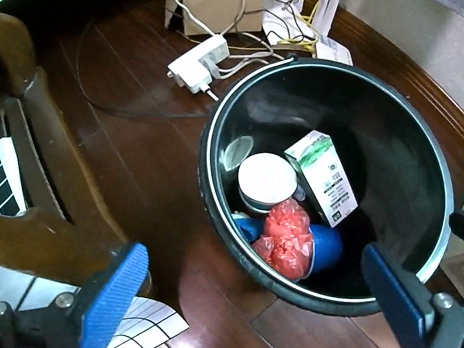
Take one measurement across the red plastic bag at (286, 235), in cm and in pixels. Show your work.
Actual span: about 7.1 cm
Edge pixels: (265, 222), (312, 252)
Span in the image = sqrt((312 - 265)^2 + (252 - 222)^2) = 56 px
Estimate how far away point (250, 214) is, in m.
0.365
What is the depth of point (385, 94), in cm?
25.6
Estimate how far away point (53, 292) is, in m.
0.081
